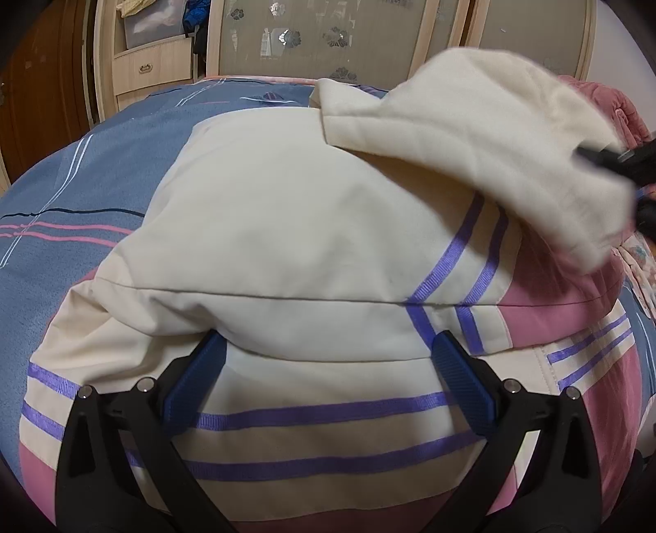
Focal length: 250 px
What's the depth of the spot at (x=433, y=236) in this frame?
93 millimetres.
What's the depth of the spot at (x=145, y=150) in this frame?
189 millimetres.
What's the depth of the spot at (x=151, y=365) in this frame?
87 millimetres.
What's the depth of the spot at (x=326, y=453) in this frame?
80 millimetres.
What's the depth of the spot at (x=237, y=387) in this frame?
92 millimetres.
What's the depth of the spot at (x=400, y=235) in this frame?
91 millimetres.
